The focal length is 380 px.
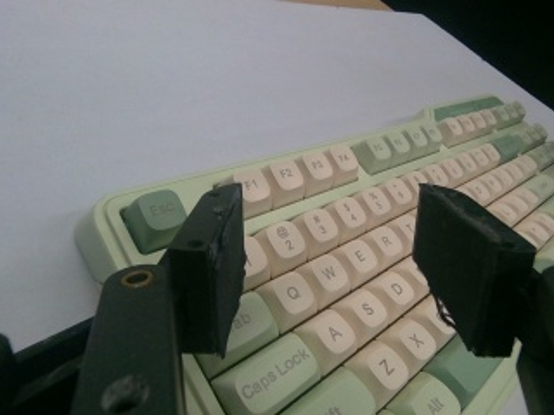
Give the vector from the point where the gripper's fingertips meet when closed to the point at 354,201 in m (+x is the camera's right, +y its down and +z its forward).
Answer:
(0.020, -0.005, 0.058)

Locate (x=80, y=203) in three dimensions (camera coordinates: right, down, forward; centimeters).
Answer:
(-8.5, -0.2, 16.7)

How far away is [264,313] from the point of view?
0.123 meters

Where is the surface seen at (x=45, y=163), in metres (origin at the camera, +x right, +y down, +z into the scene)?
(-0.105, -0.020, 0.174)

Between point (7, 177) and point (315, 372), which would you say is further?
point (7, 177)

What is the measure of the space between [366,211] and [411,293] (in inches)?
1.61

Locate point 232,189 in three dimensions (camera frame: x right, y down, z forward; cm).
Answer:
(-1.2, -0.5, 10.1)

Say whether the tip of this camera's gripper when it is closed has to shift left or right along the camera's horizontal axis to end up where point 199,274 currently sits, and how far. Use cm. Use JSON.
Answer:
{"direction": "left", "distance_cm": 2.9}

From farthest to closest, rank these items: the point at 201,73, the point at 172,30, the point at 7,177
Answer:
the point at 172,30 > the point at 201,73 > the point at 7,177

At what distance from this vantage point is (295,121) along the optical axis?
262 millimetres

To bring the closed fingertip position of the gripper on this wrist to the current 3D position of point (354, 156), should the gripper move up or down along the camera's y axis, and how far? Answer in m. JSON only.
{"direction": "up", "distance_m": 0.028}

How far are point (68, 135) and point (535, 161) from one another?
0.314 meters

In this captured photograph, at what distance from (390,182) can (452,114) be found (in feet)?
0.438

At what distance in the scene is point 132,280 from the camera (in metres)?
0.072

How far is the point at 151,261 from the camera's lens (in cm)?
12.7

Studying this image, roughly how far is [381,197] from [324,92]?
6.09 inches

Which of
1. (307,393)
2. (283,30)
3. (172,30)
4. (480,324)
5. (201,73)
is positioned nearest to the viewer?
(480,324)

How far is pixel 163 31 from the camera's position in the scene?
28.4cm

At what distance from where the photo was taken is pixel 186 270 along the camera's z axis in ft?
0.239

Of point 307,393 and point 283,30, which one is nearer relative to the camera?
point 307,393

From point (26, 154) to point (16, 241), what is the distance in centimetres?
4.8

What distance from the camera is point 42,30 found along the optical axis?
238 millimetres

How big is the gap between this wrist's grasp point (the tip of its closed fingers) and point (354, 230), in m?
0.055

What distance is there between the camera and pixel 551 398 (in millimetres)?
59

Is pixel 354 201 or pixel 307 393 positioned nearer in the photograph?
pixel 307 393

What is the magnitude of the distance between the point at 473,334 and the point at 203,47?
0.907 ft

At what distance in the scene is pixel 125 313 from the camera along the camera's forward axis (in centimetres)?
6.2
